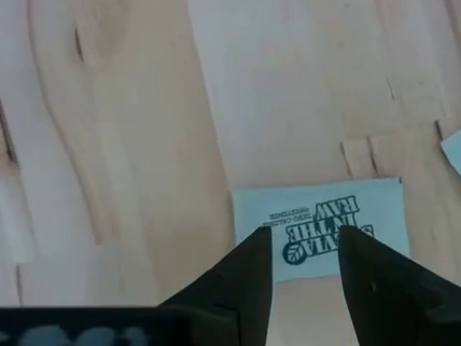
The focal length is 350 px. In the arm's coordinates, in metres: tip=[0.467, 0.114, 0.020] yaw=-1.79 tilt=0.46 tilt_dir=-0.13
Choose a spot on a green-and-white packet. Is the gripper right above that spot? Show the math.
Green-and-white packet: at (307, 211)
Where the gripper would land: (307, 238)
Offset right in the picture ≈ 0.000 m
Offset up in the picture ≈ 0.009 m
Picture right, in the arm's axes = (cos(yaw), sin(yaw)) = (cos(-1.79), sin(-1.79)) = (-0.217, -0.976)
Picture up, in the arm's axes = (-sin(yaw), cos(yaw)) = (0.976, -0.217)
Move = offset right × picture right + offset up × picture up = 0.000 × (-0.217, -0.976) + 0.009 × (0.976, -0.217) = (0.009, -0.002) m
New position = tip + move = (0.467, 0.114) + (0.009, -0.002) = (0.476, 0.112) m
Length of the move = √(0.009² + (-0.002)²) = 0.009 m
Lined up (within 0.02 m)? 0.009 < 0.02, so yes
